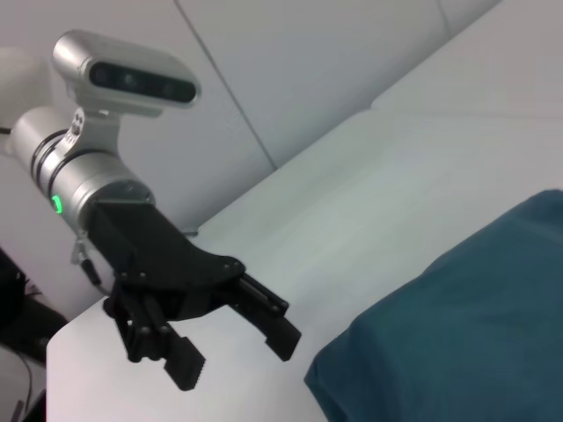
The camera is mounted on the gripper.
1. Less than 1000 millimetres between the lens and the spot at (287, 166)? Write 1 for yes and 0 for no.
1
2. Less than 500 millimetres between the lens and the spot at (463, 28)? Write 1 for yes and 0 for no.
0
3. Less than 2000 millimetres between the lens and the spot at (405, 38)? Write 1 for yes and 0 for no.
1
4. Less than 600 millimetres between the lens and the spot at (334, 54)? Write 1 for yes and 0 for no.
0
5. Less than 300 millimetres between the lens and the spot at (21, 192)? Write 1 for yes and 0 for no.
0
